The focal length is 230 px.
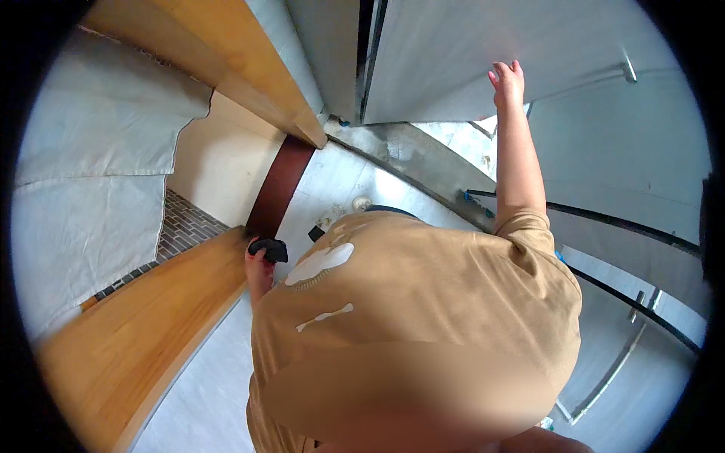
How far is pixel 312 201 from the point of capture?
1.26 m

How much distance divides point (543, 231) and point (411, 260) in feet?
0.63

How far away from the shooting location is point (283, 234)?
1291 mm

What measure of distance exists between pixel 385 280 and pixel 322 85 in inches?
31.44

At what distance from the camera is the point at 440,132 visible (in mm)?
1053

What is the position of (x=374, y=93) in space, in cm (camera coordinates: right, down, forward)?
(2.6, -38.5, 56.9)

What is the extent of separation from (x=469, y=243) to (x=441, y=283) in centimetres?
6.0

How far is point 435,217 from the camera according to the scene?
4.249 feet

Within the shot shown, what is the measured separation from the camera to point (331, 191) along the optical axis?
4.168 feet

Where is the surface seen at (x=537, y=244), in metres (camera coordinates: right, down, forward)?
(0.201, 0.016, 0.214)

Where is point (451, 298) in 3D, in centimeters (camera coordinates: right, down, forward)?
(7.3, 5.7, 18.1)

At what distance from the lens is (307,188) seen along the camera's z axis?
1240 millimetres

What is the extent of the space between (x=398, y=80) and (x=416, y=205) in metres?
0.85

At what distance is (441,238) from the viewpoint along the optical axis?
22.7 cm

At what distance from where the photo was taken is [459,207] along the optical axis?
116.3 cm

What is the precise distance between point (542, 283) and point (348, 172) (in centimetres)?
117.7

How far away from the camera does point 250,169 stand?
4.253 ft
